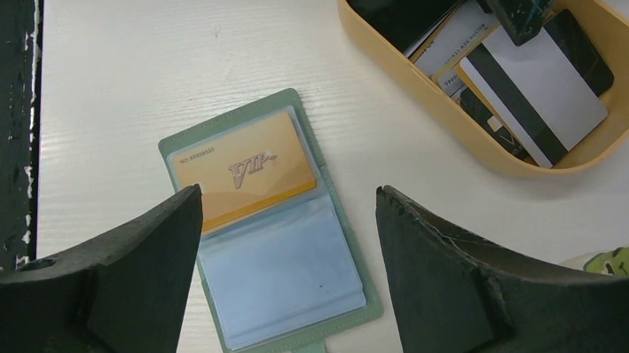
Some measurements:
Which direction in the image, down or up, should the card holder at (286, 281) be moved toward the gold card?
Up
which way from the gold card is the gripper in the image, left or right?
Right
